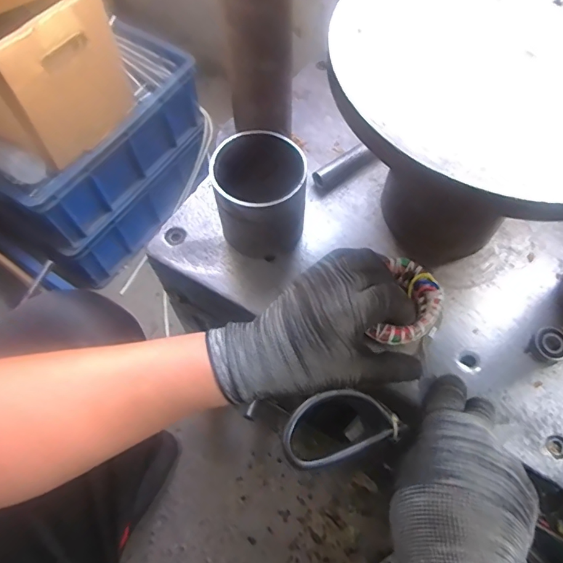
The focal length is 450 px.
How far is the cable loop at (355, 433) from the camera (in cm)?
32.0
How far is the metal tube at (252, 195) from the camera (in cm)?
44.6
